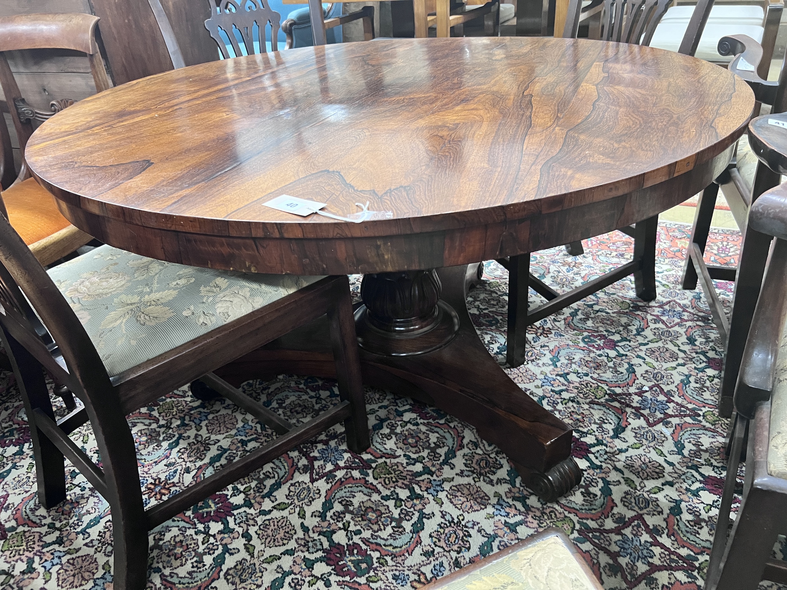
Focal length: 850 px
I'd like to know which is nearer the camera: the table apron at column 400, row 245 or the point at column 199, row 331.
table apron at column 400, row 245
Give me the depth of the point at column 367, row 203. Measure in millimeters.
1301
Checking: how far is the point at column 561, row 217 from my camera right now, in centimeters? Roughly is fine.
131
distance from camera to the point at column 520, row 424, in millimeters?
1795
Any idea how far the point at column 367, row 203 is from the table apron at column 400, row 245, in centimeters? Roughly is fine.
8
